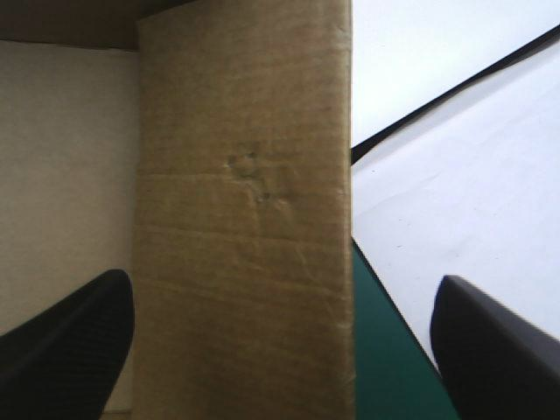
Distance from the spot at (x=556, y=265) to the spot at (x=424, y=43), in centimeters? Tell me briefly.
Best guess: 15.7 cm.
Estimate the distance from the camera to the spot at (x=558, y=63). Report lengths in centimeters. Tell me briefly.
About 27.2 cm from the camera.
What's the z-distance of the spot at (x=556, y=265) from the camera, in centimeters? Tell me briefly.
Around 26.6 cm.
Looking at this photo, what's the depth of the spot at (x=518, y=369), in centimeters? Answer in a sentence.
The depth is 8.3 cm.
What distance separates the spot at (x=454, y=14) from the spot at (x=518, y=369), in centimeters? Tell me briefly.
Somewhere around 23.4 cm.
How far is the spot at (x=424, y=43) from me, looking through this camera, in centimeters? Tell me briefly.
Approximately 25.8 cm.
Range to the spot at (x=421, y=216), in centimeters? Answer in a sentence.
It's 25.3 cm away.
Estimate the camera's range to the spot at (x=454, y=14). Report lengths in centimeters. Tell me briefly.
26.2 cm or so.
